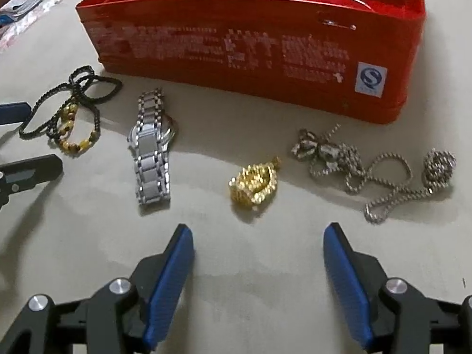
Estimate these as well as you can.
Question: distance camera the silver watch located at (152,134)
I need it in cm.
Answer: 16.0 centimeters

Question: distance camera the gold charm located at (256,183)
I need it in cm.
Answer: 13.7 centimeters

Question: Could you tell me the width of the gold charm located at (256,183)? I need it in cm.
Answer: 2.4 centimeters

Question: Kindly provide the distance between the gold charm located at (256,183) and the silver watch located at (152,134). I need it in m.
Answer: 0.069 meters

